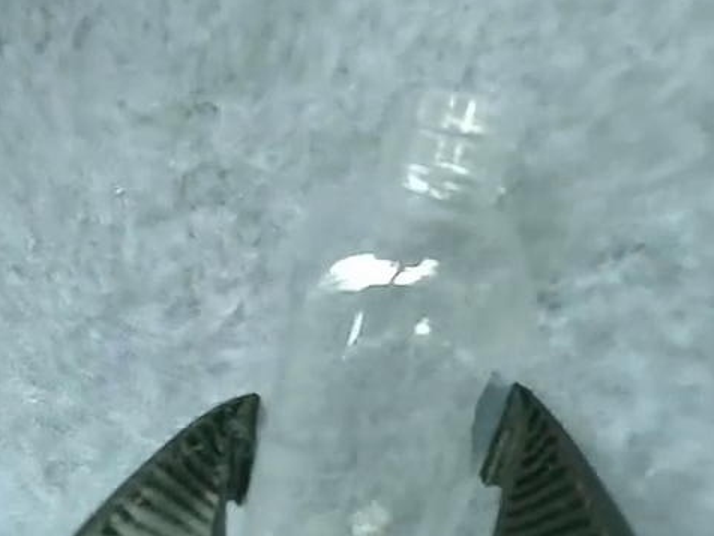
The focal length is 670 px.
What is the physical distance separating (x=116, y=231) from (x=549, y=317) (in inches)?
4.30

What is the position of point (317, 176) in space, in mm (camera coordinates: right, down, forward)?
(-8, -19, 143)

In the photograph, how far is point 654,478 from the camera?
119 millimetres

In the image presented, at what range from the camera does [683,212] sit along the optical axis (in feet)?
0.362

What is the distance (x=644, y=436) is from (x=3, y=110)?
17.6 cm

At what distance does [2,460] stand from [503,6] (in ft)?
0.631

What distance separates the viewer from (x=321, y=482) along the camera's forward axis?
14.0cm

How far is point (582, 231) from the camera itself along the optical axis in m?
0.118

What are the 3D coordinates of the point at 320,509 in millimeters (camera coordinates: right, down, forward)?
(-8, 51, 141)

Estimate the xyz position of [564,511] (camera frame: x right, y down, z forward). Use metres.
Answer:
(0.029, 0.034, 0.093)

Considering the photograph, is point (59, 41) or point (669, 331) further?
point (59, 41)

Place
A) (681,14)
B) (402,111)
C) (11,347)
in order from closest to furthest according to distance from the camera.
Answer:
(681,14), (402,111), (11,347)

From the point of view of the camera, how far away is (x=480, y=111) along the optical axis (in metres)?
0.124

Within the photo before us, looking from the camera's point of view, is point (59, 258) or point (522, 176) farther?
point (59, 258)

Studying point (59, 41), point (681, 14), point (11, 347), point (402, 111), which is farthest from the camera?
point (11, 347)

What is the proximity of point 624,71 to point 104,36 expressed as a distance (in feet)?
0.392

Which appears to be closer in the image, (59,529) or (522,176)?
(522,176)

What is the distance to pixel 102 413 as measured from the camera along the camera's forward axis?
0.185 metres

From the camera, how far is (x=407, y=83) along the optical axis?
0.130 metres

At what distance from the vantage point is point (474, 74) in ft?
0.406

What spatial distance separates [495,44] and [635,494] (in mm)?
85

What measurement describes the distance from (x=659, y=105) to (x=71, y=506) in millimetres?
184

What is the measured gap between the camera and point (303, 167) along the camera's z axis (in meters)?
0.144
